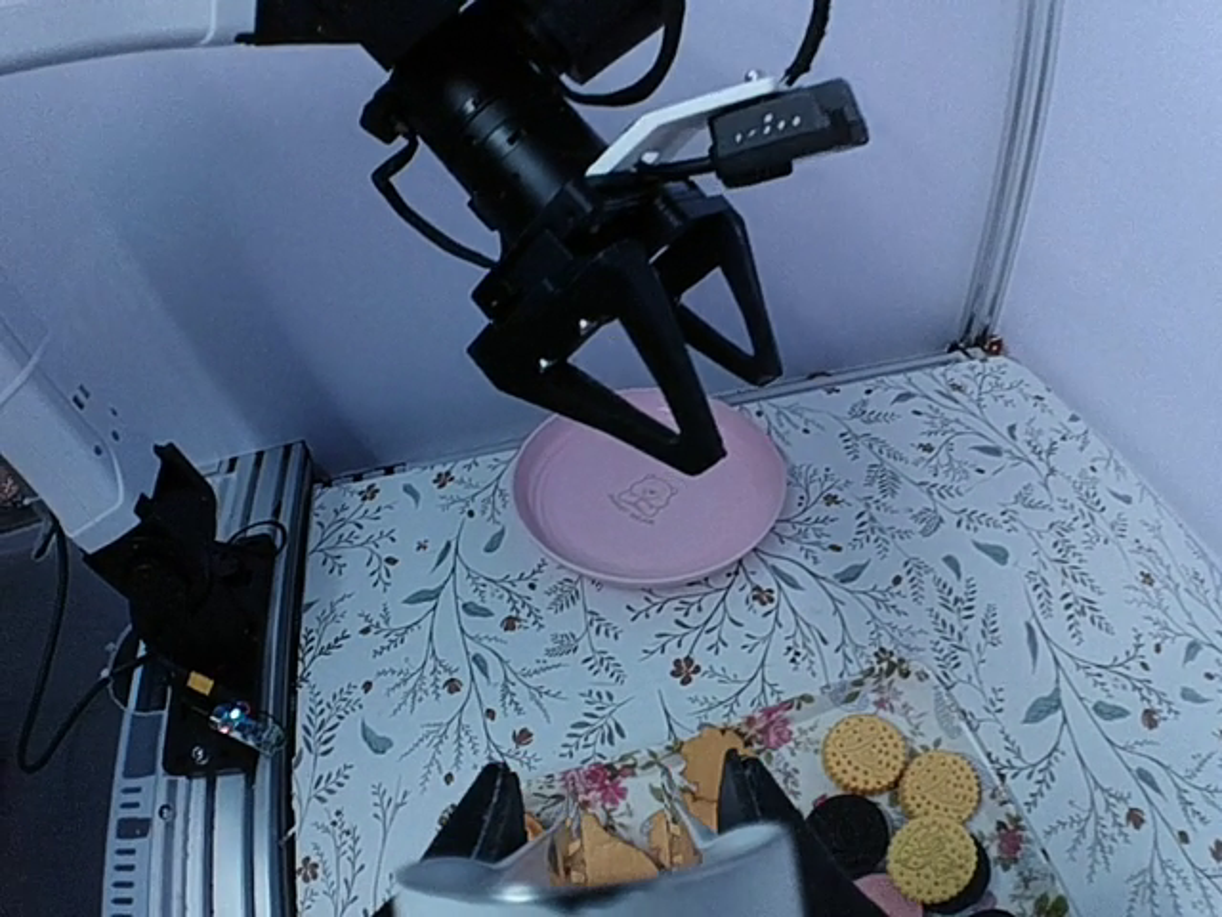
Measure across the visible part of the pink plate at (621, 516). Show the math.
Actual size ~ 19.2 cm
Edge pixels: (517, 510), (785, 484)
Apparent size = sqrt((785 - 517)**2 + (510 - 484)**2) = 269 px
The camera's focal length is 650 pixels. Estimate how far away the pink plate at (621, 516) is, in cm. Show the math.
Distance from the camera = focal length * actual size / apparent size = 650 * 19.2 / 269 = 46.4 cm
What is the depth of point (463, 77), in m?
0.22
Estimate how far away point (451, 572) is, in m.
0.44
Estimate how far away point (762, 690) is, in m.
0.36
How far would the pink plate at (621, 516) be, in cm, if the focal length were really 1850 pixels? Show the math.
Distance from the camera = focal length * actual size / apparent size = 1850 * 19.2 / 269 = 132.0 cm
